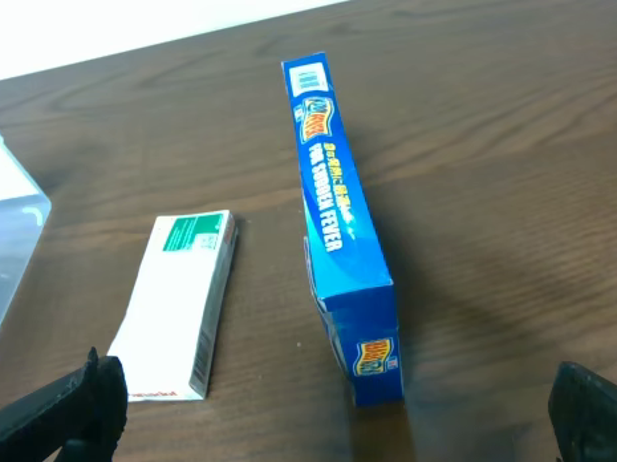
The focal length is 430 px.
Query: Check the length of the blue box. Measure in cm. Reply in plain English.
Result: That's around 18.8 centimetres.
